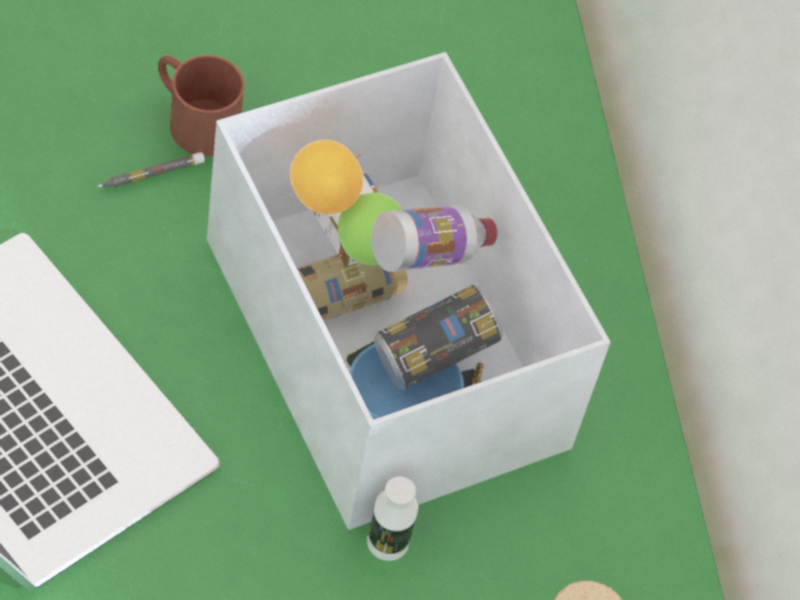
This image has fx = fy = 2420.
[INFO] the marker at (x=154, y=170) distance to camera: 8.8 ft
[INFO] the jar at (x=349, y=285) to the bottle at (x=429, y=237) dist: 0.5 ft
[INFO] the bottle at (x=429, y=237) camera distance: 8.0 ft
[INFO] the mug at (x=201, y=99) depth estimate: 9.0 ft
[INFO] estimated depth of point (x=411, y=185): 8.9 ft
